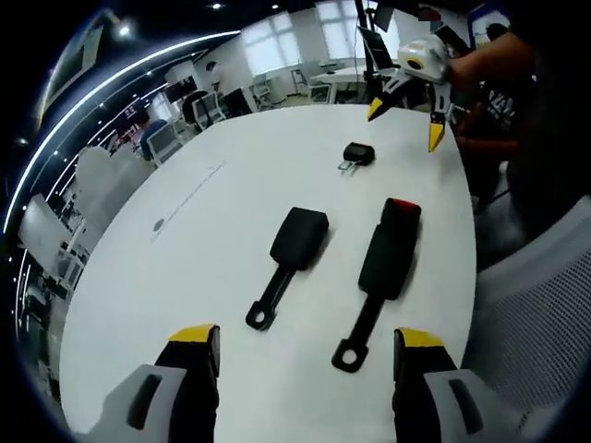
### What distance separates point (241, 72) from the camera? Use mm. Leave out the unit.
2676

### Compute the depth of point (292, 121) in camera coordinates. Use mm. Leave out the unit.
566

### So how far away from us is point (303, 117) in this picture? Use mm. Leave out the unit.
571

